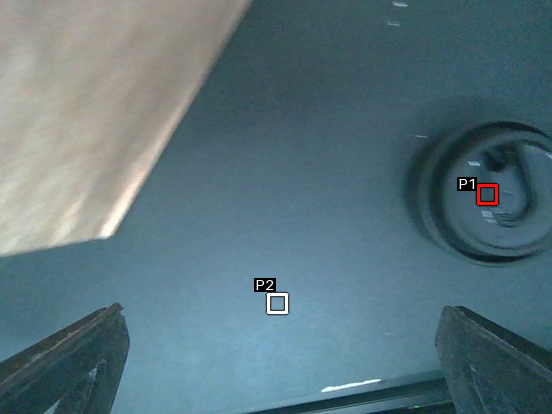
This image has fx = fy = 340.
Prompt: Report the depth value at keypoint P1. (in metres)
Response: 0.19 meters

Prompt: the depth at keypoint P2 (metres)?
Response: 0.26 meters

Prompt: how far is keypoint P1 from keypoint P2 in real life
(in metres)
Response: 0.16 meters

